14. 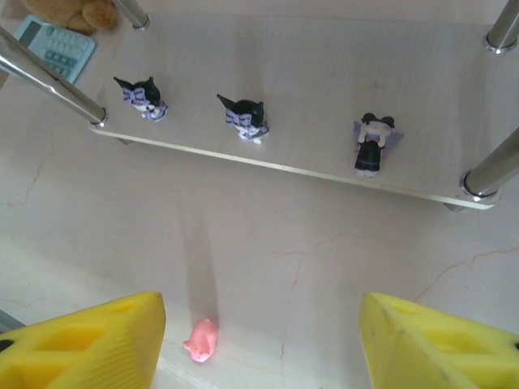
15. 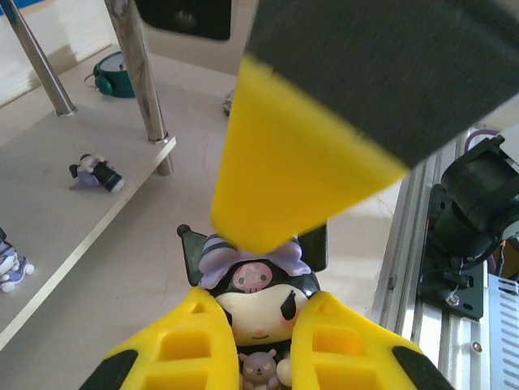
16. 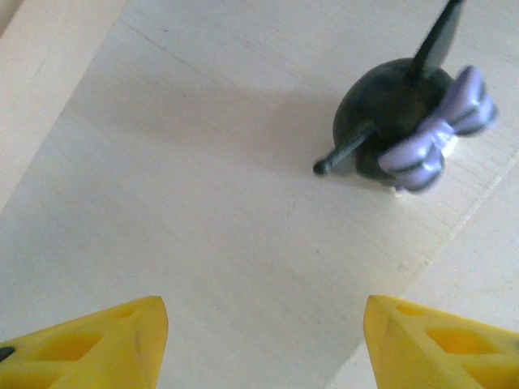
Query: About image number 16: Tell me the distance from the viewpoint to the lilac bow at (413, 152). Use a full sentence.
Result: From where the picture was taken, the lilac bow at (413, 152) is about 0.073 meters away.
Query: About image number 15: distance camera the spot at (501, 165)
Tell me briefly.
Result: The spot at (501, 165) is at a depth of 0.309 meters.
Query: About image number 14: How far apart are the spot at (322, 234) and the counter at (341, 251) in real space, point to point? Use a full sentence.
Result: The distance separating the spot at (322, 234) and the counter at (341, 251) is roughly 0.029 meters.
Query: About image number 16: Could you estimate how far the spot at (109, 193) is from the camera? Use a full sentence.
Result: The camera's distance to the spot at (109, 193) comes out to 0.167 meters.
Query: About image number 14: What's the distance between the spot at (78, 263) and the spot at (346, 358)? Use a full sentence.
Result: As the crow flies, the spot at (78, 263) to the spot at (346, 358) is 0.381 meters.
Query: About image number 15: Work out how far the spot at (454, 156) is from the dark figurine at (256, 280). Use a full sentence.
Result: The spot at (454, 156) and the dark figurine at (256, 280) are 0.566 meters apart.
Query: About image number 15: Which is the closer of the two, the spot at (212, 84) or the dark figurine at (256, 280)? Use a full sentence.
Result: Between the spot at (212, 84) and the dark figurine at (256, 280), the one closer to the camera is the dark figurine at (256, 280).
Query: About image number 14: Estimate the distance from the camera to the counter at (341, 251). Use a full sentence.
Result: The counter at (341, 251) appears at a camera distance of 0.369 meters.
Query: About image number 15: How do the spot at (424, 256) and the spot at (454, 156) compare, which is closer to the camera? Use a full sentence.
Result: Between the spot at (424, 256) and the spot at (454, 156), the one closer to the camera is the spot at (424, 256).
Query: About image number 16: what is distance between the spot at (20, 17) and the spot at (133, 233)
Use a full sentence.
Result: In the real scene, the spot at (20, 17) and the spot at (133, 233) are separated by 0.294 meters, point to point.
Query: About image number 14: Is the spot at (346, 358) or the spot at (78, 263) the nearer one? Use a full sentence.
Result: Depth-wise, of the spot at (346, 358) and the spot at (78, 263), the nearer is the spot at (346, 358).
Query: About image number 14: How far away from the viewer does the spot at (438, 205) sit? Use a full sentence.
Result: The spot at (438, 205) has a depth from the camera of 0.355 meters.
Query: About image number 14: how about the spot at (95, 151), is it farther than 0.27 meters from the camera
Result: Yep
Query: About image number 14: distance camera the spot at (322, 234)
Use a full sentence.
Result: The z-distance from the camera to the spot at (322, 234) is 0.380 meters.
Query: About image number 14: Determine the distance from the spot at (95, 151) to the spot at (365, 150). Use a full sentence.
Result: The distance of the spot at (95, 151) from the spot at (365, 150) is about 0.418 meters.
